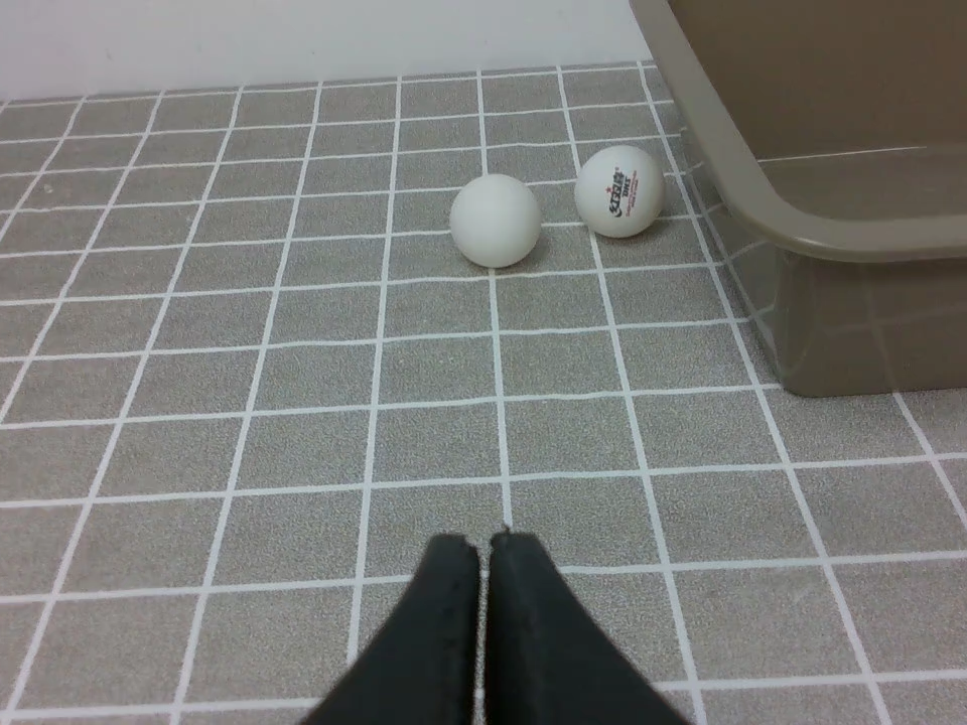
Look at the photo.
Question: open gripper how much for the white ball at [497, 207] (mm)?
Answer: Approximately 38mm

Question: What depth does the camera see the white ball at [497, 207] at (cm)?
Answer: Approximately 37.7cm

